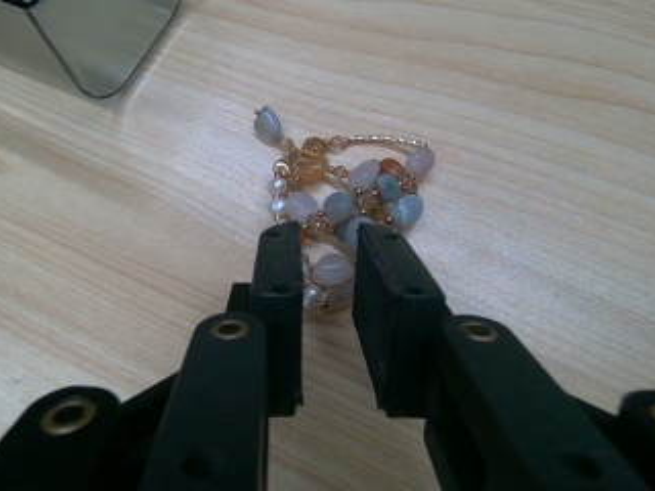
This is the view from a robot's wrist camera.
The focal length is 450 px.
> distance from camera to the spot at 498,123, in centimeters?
around 15.0 cm
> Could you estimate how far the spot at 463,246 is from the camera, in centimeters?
around 13.5 cm
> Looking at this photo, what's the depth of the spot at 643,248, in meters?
around 0.139 m
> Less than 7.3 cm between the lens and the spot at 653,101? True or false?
false
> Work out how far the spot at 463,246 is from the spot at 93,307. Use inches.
around 4.3 in
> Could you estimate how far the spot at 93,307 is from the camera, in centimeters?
around 12.1 cm
